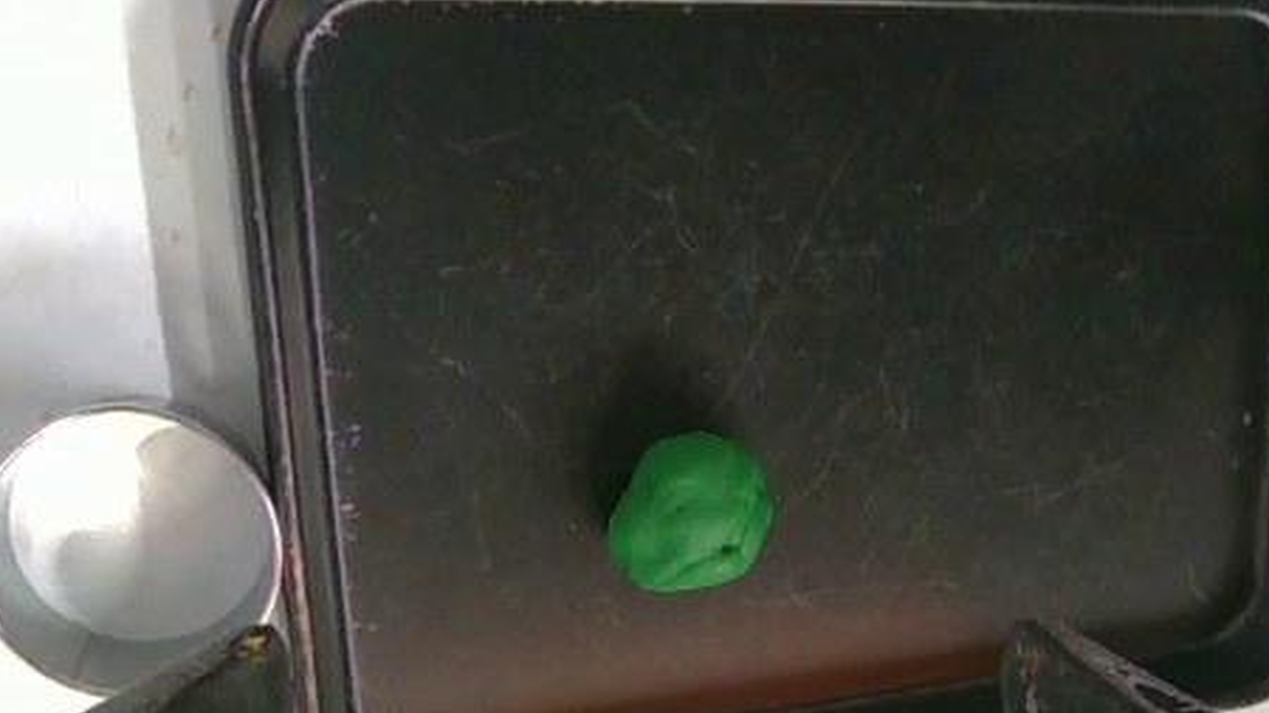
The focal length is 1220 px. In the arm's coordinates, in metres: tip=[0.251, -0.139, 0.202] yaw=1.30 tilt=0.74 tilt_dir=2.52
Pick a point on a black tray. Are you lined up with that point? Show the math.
Black tray: pixel (898, 201)
Spot straight below the gripper: (439, 429)
Error right in the picture ≈ 0.137 m
Error up in the picture ≈ 0.063 m
Picture right, in the arm's axes = (cos(yaw), sin(yaw)) = (cos(1.30), sin(1.30)) = (0.267, 0.964)
Picture up, in the arm's axes = (-sin(yaw), cos(yaw)) = (-0.964, 0.267)
Move = error right · picture right + error up · picture up = 0.137 · (0.267, 0.964) + 0.063 · (-0.964, 0.267) = (-0.024, 0.149) m
Target = tip + move = (0.251, -0.139) + (-0.024, 0.149) = (0.227, 0.010) m
Distance to move = √((-0.024)² + 0.149²) = 0.151 m
Lined up (within 0.02 m)? 0.151 ≥ 0.02, so no
